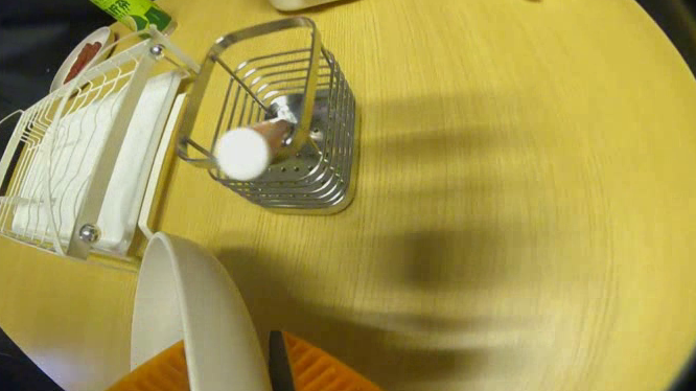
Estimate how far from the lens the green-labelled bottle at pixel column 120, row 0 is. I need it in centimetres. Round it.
32 cm.
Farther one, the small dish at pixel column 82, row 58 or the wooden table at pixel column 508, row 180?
The small dish.
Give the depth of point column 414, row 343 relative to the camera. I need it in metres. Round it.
0.18 m.
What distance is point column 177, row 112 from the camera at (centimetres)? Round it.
31 cm.
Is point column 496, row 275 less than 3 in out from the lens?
No.
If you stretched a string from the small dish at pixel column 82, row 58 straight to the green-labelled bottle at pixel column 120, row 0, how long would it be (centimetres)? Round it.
28 cm.
